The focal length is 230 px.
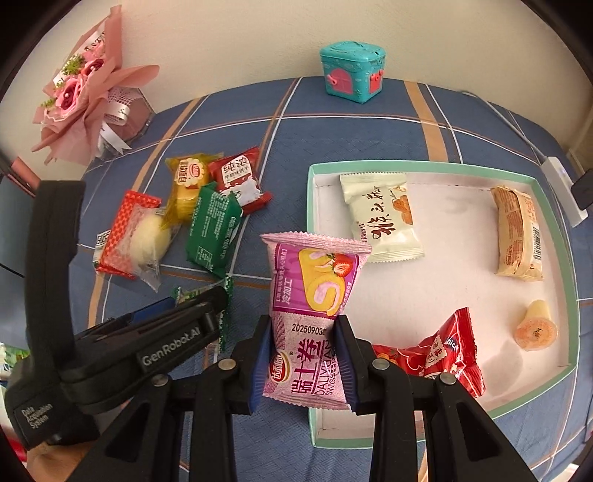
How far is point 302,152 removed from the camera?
0.24 meters

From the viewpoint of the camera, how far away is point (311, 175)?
195mm

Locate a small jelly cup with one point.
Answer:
(536, 326)

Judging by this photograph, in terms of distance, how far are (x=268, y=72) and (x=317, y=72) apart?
9.5 centimetres

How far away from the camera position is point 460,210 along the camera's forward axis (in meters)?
0.19

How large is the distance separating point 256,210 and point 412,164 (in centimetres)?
16.4

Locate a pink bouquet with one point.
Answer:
[81, 89]

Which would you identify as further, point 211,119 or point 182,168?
point 211,119

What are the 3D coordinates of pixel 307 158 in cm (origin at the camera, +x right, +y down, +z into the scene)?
(0.8, -11.6, 24.0)

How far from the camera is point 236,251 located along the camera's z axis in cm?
21.7

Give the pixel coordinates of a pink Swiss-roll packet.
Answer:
(314, 297)

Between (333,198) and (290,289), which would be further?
(333,198)

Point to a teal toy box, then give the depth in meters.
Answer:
[352,71], 0.223 meters

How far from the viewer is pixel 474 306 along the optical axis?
0.16 m

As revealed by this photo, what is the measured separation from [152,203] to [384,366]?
32.5 cm

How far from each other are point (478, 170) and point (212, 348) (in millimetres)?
324

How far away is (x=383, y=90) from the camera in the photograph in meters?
0.28

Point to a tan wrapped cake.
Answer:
(517,234)

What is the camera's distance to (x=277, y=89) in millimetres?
319

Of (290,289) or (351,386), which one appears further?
(290,289)

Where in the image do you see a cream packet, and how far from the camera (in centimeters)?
(382, 215), 17.9 centimeters

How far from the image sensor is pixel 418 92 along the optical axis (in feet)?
0.88

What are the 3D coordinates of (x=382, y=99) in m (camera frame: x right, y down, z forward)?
(0.126, -0.248, 0.270)
